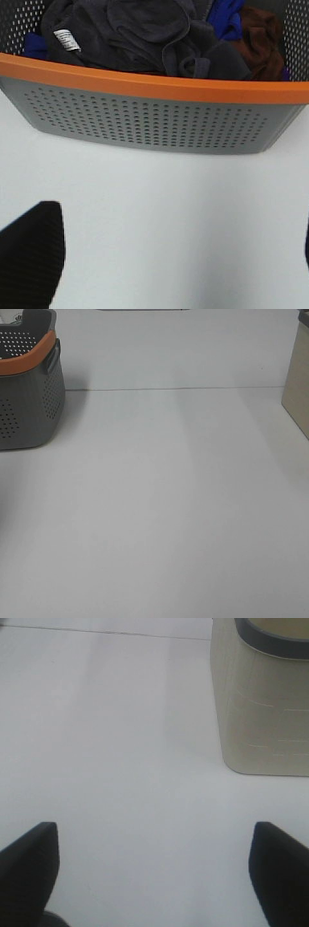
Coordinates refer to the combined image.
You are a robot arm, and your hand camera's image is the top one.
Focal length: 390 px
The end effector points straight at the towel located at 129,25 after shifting 6 centimetres left and 1 centimetre up.
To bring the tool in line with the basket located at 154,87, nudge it left.
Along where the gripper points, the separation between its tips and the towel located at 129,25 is 39 centimetres.
